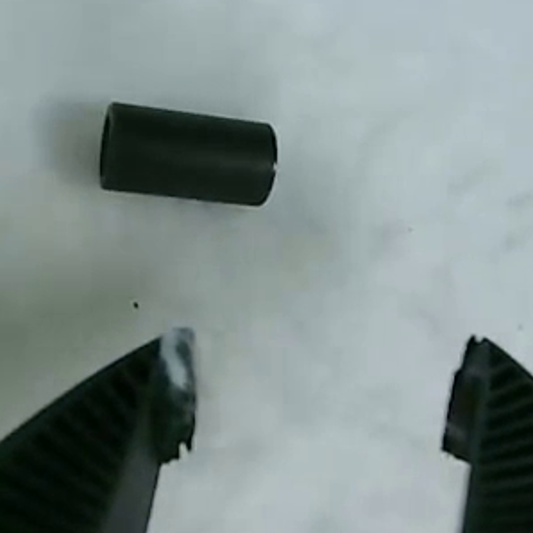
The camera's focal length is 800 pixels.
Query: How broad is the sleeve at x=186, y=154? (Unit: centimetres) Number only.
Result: 1.8
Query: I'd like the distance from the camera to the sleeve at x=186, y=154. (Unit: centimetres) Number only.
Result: 16.3
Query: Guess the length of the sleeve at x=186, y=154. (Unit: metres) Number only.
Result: 0.037
